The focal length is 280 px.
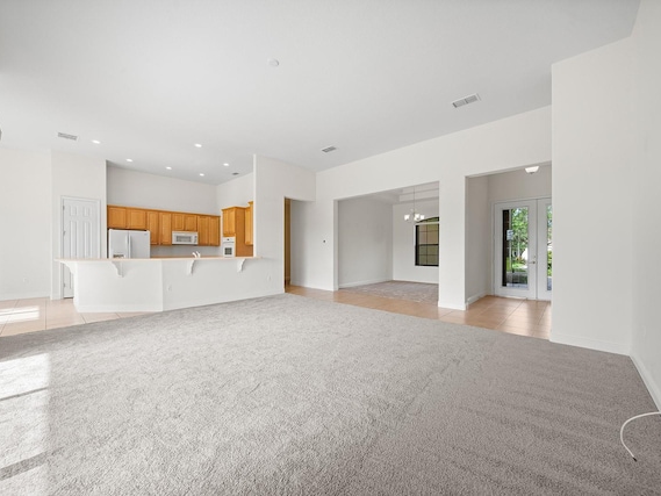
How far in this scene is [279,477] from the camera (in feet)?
4.31

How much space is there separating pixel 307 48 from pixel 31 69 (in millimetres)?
3185

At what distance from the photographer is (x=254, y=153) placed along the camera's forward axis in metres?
6.33

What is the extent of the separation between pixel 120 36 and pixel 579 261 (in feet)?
17.1

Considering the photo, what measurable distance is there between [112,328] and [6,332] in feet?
3.98

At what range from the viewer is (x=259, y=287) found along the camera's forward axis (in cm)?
659

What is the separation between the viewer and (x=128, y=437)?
1631mm

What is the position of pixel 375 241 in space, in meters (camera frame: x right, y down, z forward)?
(1.51, -0.24, 9.27)

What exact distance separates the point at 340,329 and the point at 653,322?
291 cm

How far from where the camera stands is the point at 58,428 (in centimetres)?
174

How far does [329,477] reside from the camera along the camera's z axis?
1.31 metres

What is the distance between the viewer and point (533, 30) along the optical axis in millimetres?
2655

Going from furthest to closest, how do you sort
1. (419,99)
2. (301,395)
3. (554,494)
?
(419,99) → (301,395) → (554,494)

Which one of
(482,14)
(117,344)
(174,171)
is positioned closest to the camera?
(482,14)

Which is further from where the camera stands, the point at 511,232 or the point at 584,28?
the point at 511,232

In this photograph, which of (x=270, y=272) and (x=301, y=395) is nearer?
(x=301, y=395)

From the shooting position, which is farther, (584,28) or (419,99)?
(419,99)

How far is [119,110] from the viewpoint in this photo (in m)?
4.38

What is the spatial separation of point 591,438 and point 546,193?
5.61 metres

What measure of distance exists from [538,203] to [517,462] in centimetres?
607

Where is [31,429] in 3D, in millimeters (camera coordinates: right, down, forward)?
(-1754, 1067, 1735)

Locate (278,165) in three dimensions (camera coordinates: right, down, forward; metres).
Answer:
(-1.23, -1.98, 6.86)

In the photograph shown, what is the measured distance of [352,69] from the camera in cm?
328
